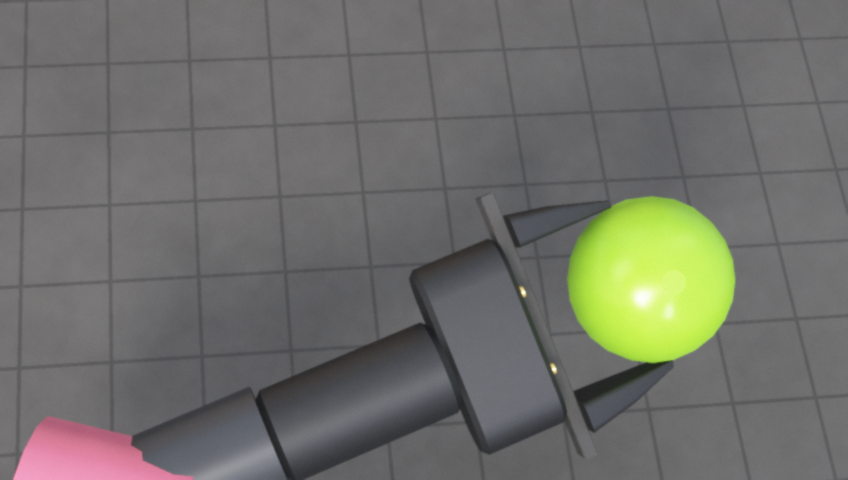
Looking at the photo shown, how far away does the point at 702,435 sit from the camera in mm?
719

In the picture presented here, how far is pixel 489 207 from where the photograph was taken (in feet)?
1.917

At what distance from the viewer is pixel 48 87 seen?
776mm

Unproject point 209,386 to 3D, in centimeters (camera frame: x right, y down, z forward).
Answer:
(-10.6, 7.2, 70.6)

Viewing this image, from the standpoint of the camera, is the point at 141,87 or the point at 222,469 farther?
the point at 141,87

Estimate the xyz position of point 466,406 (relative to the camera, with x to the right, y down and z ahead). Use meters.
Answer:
(0.017, 0.067, 0.577)

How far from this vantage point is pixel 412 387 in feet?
1.859

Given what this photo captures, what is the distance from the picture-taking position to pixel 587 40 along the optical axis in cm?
82.5

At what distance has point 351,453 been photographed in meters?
0.572

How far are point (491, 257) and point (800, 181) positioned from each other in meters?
0.286

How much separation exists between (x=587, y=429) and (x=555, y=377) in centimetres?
2.6

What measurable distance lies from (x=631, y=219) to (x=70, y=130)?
0.337 m

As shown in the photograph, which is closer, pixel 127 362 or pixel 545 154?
pixel 127 362

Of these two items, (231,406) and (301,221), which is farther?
(301,221)

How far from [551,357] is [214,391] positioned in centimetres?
19.6

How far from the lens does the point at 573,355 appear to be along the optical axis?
2.403ft

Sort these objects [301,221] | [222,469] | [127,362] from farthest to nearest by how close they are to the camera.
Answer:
1. [301,221]
2. [127,362]
3. [222,469]

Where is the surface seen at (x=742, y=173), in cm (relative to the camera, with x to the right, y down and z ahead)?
(17.7, -3.7, 79.3)

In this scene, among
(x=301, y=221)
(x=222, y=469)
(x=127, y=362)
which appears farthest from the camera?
(x=301, y=221)

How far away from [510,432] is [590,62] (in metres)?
0.305

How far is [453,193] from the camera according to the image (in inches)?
30.30

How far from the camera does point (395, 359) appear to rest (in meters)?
0.570
